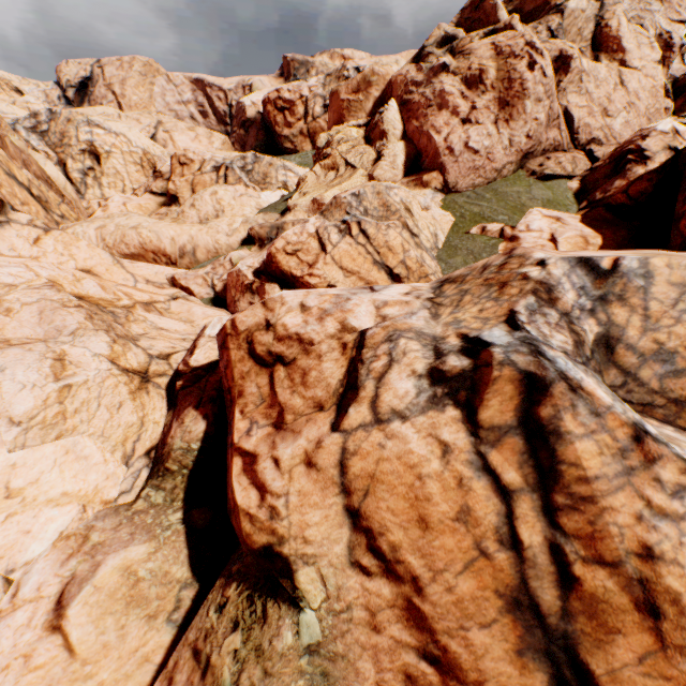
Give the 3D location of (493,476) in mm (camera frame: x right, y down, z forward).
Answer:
(2020, 1790, 4602)

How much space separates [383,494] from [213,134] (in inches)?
2842

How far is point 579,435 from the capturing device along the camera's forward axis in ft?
13.9

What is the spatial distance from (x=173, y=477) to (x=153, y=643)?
9.41 feet

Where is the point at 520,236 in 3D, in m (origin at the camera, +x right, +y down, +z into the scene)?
(6.50, -3.91, 12.57)

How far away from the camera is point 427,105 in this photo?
16.1 meters

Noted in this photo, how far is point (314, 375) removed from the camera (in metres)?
6.31

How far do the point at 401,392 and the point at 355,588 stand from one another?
2.90m

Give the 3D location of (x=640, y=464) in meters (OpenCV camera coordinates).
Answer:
(3.55, 1.45, 4.09)

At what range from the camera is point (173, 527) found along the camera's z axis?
23.0ft

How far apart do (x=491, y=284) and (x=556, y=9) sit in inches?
760

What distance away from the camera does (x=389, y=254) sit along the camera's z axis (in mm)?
11758

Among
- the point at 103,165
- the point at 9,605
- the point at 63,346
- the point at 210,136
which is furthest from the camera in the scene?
the point at 210,136

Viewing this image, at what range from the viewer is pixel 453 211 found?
14375 mm

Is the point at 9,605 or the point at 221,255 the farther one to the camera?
the point at 221,255

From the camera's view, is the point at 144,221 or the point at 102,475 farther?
the point at 144,221

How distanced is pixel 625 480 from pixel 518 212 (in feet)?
39.8

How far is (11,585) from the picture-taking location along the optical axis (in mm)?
6219

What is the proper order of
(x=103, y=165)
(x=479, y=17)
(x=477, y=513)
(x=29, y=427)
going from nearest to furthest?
(x=477, y=513)
(x=29, y=427)
(x=479, y=17)
(x=103, y=165)

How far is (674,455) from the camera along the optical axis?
13.3 ft

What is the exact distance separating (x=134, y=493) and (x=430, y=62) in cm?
2184

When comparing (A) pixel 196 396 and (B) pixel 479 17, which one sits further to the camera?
(B) pixel 479 17

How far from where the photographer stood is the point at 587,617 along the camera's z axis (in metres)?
4.04
